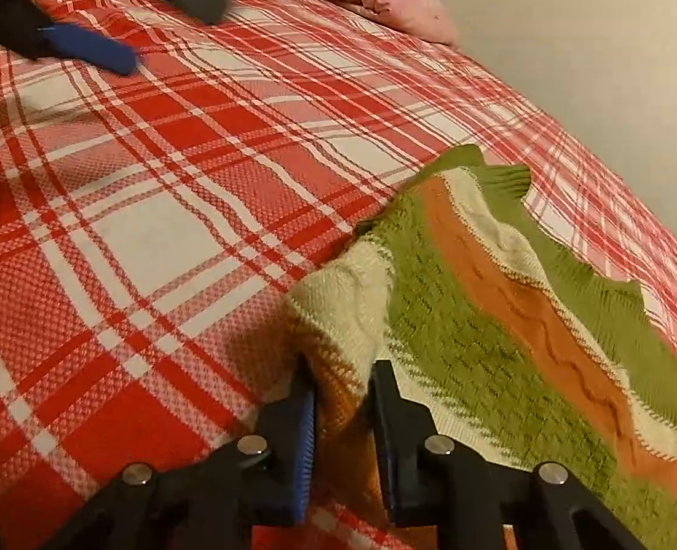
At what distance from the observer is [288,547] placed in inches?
3.32

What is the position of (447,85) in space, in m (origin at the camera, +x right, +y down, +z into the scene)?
(0.173, -0.301, 0.526)

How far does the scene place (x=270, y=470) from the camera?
0.234 ft

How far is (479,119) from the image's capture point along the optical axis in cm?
46.3

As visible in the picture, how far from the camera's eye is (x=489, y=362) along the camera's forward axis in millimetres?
137

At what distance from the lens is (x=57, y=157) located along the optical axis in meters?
0.143

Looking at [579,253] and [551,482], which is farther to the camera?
[579,253]

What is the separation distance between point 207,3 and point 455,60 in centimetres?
92.4

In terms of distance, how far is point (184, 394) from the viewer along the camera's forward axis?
10.6cm

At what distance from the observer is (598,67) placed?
4.283ft

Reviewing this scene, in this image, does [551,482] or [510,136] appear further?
[510,136]

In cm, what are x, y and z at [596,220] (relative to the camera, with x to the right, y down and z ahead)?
(34.8, -7.3, 41.6)

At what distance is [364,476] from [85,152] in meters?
0.191

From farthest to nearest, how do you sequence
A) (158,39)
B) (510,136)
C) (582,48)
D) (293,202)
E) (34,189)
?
(582,48) → (510,136) → (158,39) → (293,202) → (34,189)

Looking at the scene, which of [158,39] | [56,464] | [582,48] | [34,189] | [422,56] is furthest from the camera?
[582,48]

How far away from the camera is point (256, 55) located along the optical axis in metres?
0.320

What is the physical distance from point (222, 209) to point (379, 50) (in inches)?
20.04

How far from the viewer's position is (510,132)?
498 millimetres

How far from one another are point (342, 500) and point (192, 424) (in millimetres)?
50

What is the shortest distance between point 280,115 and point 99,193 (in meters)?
0.144

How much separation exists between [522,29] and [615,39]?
1.684ft

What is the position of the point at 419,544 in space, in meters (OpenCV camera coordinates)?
(0.026, 0.087, 0.096)

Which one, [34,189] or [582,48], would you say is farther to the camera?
[582,48]
